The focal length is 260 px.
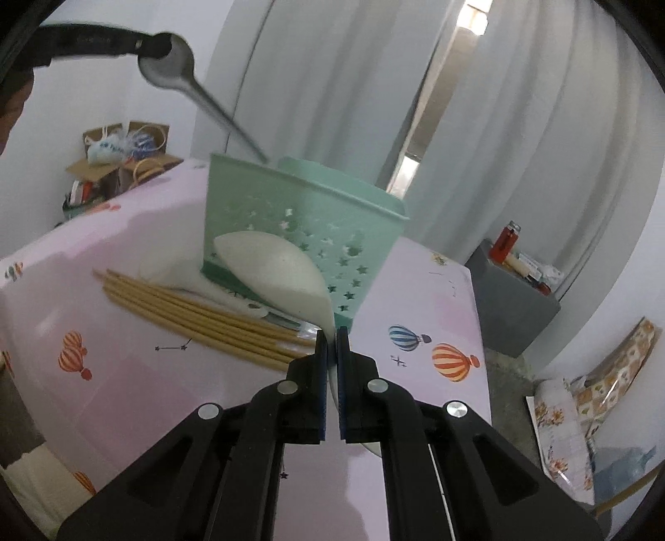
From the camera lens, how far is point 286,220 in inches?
8.38

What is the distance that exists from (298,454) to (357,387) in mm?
128

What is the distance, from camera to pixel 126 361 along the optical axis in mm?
156

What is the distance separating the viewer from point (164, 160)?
851 mm

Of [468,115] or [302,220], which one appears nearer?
[302,220]

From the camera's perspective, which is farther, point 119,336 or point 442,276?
point 442,276

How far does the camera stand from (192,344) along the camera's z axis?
19.8 cm

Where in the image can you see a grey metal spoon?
[195,90]

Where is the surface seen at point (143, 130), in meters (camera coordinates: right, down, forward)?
(-0.886, -0.678, 0.819)

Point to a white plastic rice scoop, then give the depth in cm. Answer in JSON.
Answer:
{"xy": [270, 266], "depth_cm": 9.9}

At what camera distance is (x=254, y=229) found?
22.0cm

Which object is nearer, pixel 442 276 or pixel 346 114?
pixel 442 276

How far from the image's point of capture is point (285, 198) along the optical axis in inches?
7.94

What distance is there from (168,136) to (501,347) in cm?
201.0

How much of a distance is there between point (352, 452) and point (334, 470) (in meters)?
0.023

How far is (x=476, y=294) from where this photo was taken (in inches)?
40.03

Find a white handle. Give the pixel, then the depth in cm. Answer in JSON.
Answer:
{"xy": [233, 298], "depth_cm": 25.4}

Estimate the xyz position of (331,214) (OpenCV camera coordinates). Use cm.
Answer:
(0.1, -4.8, 20.4)

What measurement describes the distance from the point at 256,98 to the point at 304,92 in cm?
24.5

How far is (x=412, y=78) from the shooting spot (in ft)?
2.723
